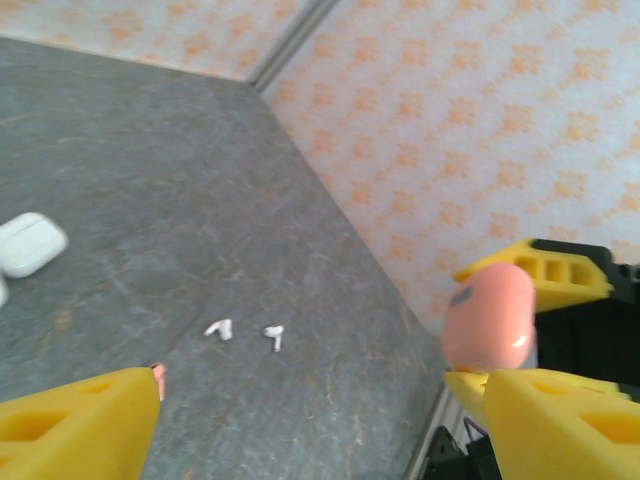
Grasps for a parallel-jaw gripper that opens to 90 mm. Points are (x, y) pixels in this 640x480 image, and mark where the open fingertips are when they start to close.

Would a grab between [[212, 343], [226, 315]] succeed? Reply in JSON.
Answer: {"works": true}

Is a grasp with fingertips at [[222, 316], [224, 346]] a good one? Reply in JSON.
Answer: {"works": true}

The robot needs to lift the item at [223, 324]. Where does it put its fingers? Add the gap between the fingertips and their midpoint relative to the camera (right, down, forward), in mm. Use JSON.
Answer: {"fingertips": [[218, 346], [225, 315]], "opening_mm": 40, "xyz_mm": [-102, 98, 431]}

